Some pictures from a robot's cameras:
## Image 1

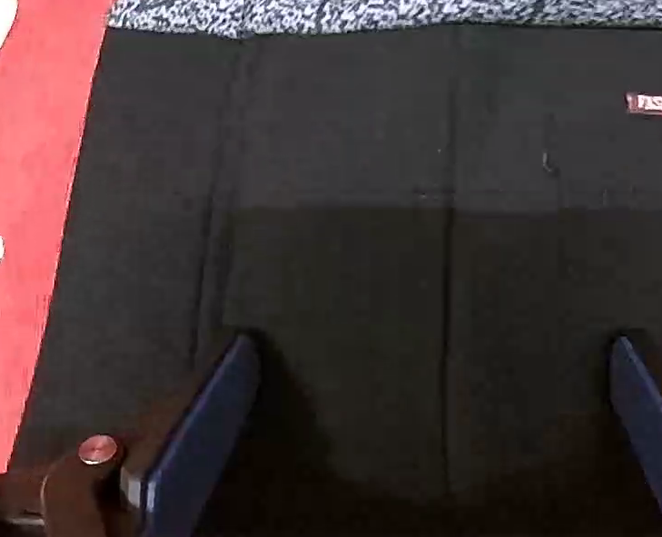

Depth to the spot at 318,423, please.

Approximately 121 mm.

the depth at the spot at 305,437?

Approximately 121 mm.

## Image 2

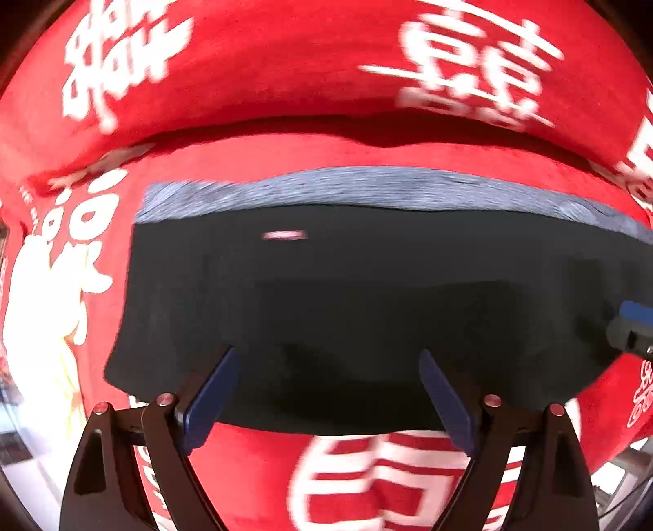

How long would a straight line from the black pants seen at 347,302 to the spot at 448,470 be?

Approximately 155 mm.

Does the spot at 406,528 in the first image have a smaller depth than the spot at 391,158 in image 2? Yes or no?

Yes.

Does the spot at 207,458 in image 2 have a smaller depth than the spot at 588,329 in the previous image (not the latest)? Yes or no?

No.

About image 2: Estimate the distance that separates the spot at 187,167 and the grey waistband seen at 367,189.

Approximately 182 mm.

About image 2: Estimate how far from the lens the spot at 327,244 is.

Approximately 172 mm.

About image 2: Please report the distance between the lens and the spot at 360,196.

Approximately 178 mm.

